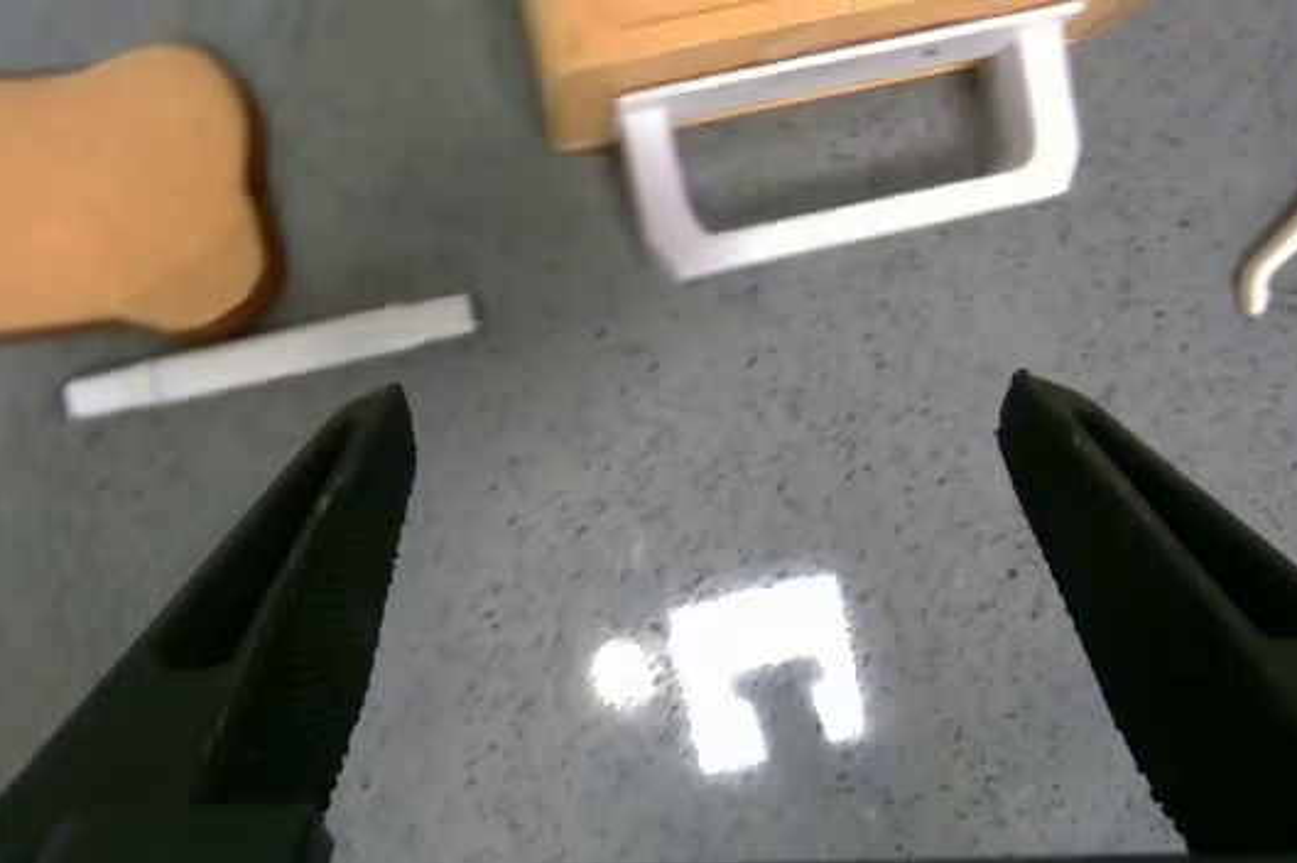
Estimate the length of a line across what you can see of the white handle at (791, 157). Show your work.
Physical size: about 14.7 cm
Edges: (634, 191), (1073, 99)
Size in pixels = sqrt((1073 - 634)^2 + (191 - 99)^2) = 449 px
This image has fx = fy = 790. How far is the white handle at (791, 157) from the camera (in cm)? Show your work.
Distance from the camera = focal length * physical size / size in pixels = 790 * 14.7 / 449 = 25.9 cm
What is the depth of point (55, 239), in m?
0.259
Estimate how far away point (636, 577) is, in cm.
30.1
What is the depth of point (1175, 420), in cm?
31.0
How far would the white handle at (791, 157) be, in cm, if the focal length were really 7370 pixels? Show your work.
Distance from the camera = focal length * physical size / size in pixels = 7370 * 14.7 / 449 = 241.3 cm
